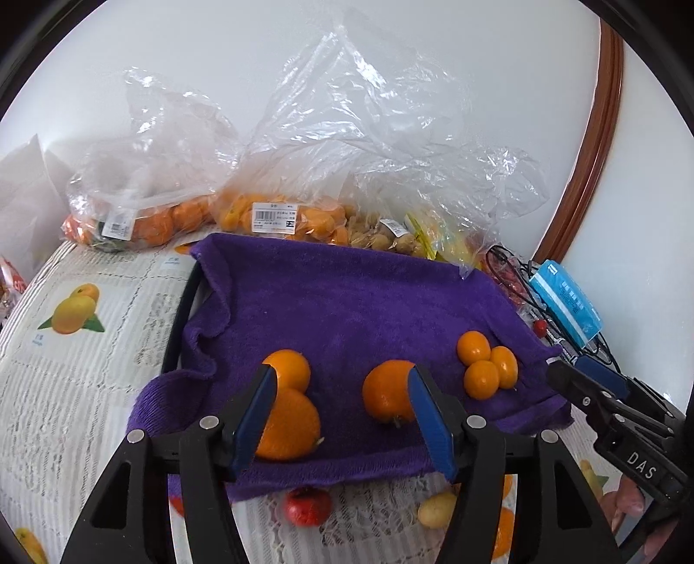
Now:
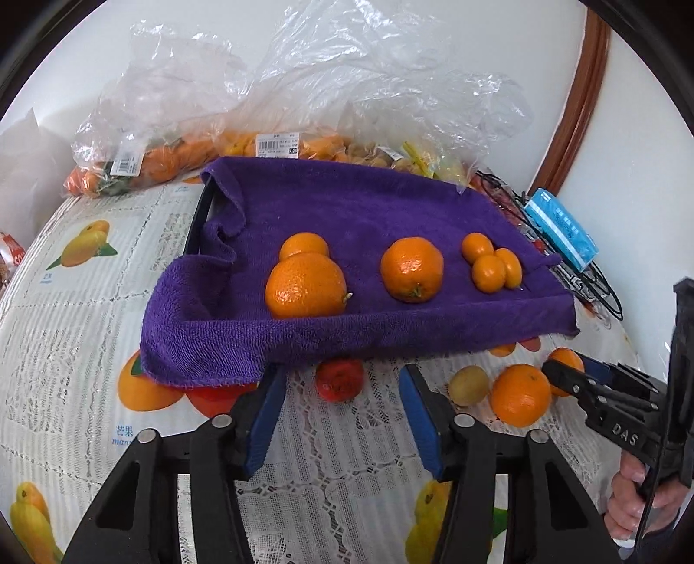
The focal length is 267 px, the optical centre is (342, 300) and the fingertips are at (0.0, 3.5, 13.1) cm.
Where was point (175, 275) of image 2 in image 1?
[152, 400]
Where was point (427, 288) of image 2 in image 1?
[407, 418]
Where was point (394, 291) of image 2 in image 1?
[374, 417]
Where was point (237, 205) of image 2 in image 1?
[222, 299]
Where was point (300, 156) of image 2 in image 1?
[297, 232]
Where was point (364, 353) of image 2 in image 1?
[335, 485]
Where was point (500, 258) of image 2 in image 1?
[496, 362]
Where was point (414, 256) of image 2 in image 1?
[395, 388]
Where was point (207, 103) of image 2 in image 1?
[201, 166]
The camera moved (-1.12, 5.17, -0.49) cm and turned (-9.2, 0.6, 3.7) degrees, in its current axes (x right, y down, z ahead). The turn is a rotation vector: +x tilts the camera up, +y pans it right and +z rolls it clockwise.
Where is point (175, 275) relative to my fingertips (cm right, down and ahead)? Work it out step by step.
In image 1: (152, 400)
Lens distortion: too large to triangulate
Depth by eye ≈ 11.1 cm
Right of the camera ≈ -8.1 cm
Down from the camera ≈ -1.2 cm
Offset = (right, down, depth) − fingertips = (-8.1, -1.2, 11.1) − (0.0, 3.5, 13.1) = (-8.1, -4.7, -2.0) cm
Is that point where the fingertips would close? no
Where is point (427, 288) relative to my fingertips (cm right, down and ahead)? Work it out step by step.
In image 1: (407, 418)
Lens distortion: too large to triangulate
Depth by eye ≈ 16.3 cm
Right of the camera ≈ 5.4 cm
Down from the camera ≈ -0.8 cm
Offset = (right, down, depth) − fingertips = (5.4, -0.8, 16.3) − (0.0, 3.5, 13.1) = (5.4, -4.3, 3.2) cm
Is that point where the fingertips would close? no
